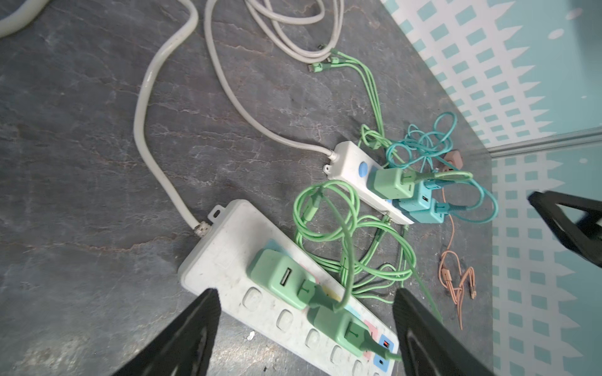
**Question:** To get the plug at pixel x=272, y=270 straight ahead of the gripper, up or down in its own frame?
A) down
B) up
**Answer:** A

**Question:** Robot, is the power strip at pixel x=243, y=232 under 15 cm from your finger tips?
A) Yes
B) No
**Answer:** A

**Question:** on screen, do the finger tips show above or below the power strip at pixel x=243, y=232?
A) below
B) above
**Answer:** A

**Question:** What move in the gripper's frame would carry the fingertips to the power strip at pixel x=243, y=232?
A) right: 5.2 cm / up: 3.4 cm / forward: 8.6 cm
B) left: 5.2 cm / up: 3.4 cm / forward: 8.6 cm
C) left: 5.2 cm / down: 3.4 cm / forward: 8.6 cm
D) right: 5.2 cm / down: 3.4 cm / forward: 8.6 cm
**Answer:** C

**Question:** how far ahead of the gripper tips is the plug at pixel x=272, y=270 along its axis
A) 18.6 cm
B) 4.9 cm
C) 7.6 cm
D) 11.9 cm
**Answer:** B

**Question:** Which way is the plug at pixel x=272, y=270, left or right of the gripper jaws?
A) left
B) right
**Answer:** A

